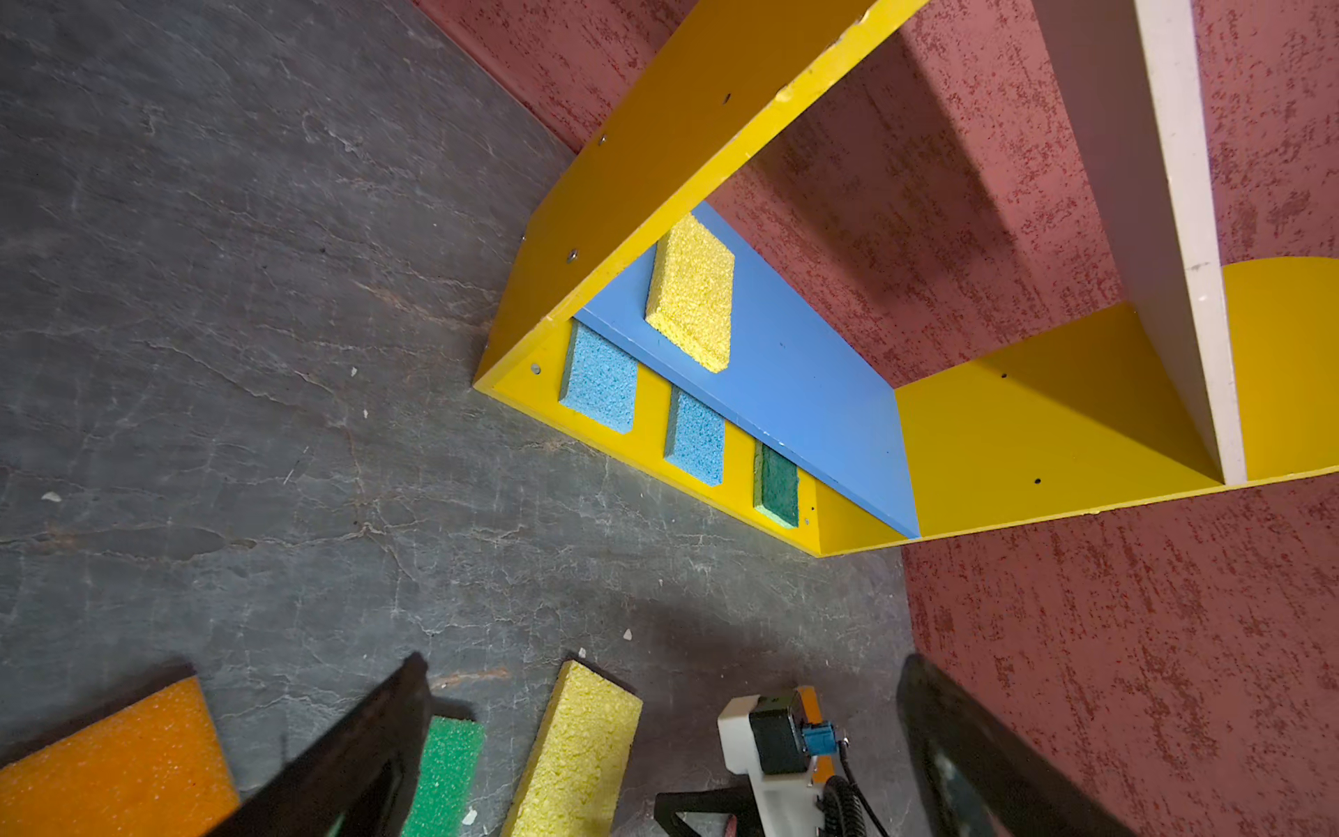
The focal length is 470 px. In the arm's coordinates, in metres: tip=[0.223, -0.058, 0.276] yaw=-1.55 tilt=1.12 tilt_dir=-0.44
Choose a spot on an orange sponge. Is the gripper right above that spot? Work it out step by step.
Orange sponge: pixel (137, 774)
Spot straight below the gripper: (339, 678)
Error right in the picture: about -0.071 m
Error up in the picture: about -0.034 m
Picture right, in the arm's axes = (cos(yaw), sin(yaw)) = (cos(-1.55), sin(-1.55)) = (0.021, -1.000)
Picture up, in the arm's axes = (-sin(yaw), cos(yaw)) = (1.000, 0.021)
Move = error right * picture right + error up * picture up = -0.071 * (0.021, -1.000) + (-0.034) * (1.000, 0.021) = (-0.035, 0.070) m
Goal = tip + move = (0.223, -0.058) + (-0.035, 0.070) = (0.188, 0.012) m
Length of the move = sqrt((-0.035)^2 + 0.070^2) = 0.078 m
Lined up (within 0.02 m)? 0.078 >= 0.02, so no
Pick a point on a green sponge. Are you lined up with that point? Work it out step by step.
Green sponge: pixel (453, 745)
Spot straight below the gripper: (339, 678)
Error right in the picture: about 0.065 m
Error up in the picture: about -0.034 m
Picture right, in the arm's axes = (cos(yaw), sin(yaw)) = (cos(-1.55), sin(-1.55)) = (0.021, -1.000)
Picture up, in the arm's axes = (-sin(yaw), cos(yaw)) = (1.000, 0.021)
Move = error right * picture right + error up * picture up = 0.065 * (0.021, -1.000) + (-0.034) * (1.000, 0.021) = (-0.033, -0.066) m
Goal = tip + move = (0.223, -0.058) + (-0.033, -0.066) = (0.190, -0.124) m
Length of the move = sqrt((-0.033)^2 + (-0.066)^2) = 0.074 m
Lined up (within 0.02 m)? 0.074 >= 0.02, so no
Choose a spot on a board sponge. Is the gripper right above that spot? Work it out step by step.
Board sponge: pixel (565, 803)
Spot straight below the gripper: (339, 678)
Error right in the picture: about 0.152 m
Error up in the picture: about -0.073 m
Picture right, in the arm's axes = (cos(yaw), sin(yaw)) = (cos(-1.55), sin(-1.55)) = (0.021, -1.000)
Picture up, in the arm's axes = (-sin(yaw), cos(yaw)) = (1.000, 0.021)
Move = error right * picture right + error up * picture up = 0.152 * (0.021, -1.000) + (-0.073) * (1.000, 0.021) = (-0.070, -0.154) m
Goal = tip + move = (0.223, -0.058) + (-0.070, -0.154) = (0.153, -0.212) m
Length of the move = sqrt((-0.070)^2 + (-0.154)^2) = 0.169 m
Lined up (within 0.02 m)? 0.169 >= 0.02, so no
